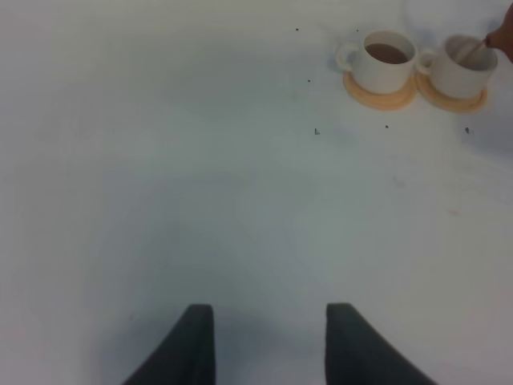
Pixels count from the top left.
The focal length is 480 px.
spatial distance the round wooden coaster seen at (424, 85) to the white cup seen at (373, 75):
63 mm
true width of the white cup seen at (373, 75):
56 mm
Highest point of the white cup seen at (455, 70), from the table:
50 mm
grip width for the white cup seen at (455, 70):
63 mm
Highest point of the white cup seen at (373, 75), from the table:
44 mm
